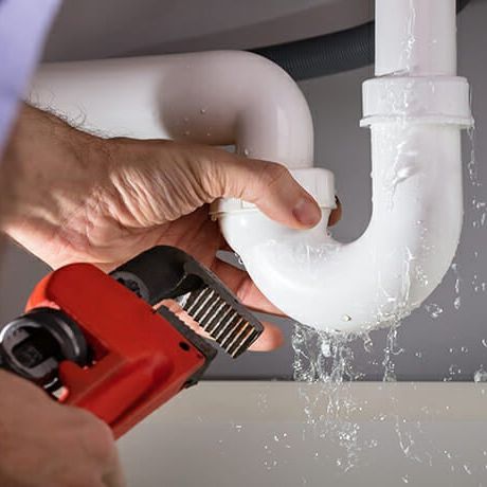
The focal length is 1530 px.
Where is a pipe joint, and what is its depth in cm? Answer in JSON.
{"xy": [417, 101], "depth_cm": 76.0}
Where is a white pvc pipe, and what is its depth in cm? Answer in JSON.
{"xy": [186, 102], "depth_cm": 83.8}
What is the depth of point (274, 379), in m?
1.004
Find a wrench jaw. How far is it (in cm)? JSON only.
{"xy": [192, 295], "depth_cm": 73.6}
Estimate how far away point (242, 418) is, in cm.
95.1
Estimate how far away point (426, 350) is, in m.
0.972
